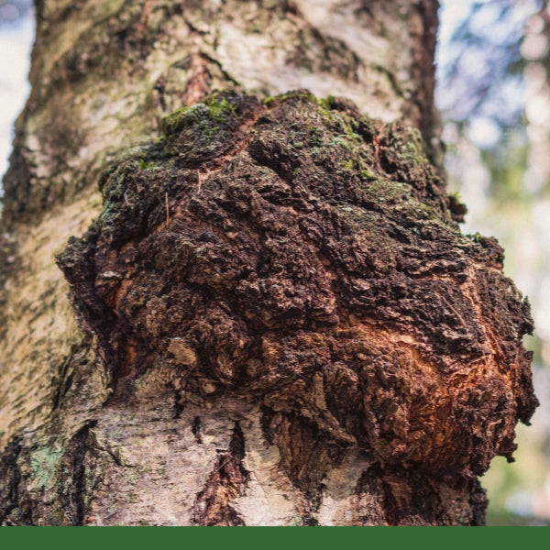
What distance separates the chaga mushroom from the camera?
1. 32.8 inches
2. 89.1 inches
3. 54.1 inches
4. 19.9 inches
4

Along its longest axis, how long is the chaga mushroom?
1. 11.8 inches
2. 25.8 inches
1

